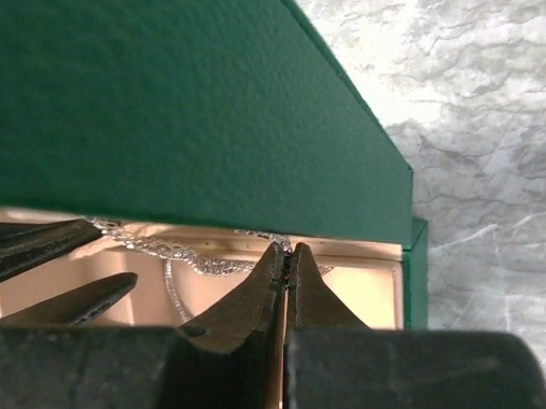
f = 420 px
Q: Measure the straight-line distance from the point at column 133, row 311 to the point at column 424, row 62. In inches, please. No need to be exact. Format: JSON
A: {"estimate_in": 8}
Q: which is nearer, the point at column 485, row 194 or the point at column 133, row 311
Format: JSON
A: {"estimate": "point at column 485, row 194"}
Q: Guess how far the point at column 133, row 266 is from the lens. In inches, please. No need to be exact. Format: JSON
A: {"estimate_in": 10}
Q: I'm wondering how far the point at column 157, row 266 is from the point at column 535, row 298. In inches, please. No need to be exact. Format: JSON
A: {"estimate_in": 8}
Q: Range to the point at column 535, row 298 in inches? No need to be exact. Format: JSON
A: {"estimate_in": 7}
Q: The point at column 424, row 62 or the point at column 157, row 266, farther from camera? Format: JSON
A: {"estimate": "point at column 157, row 266"}
Q: Roughly how far is the point at column 181, row 272 from the point at column 485, row 194 in the actual scene in inches? No need to be exact. Format: JSON
A: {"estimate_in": 7}
Q: How far from the camera would you say the point at column 181, row 272 is in inches? No need to be exact. Format: JSON
A: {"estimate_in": 10}
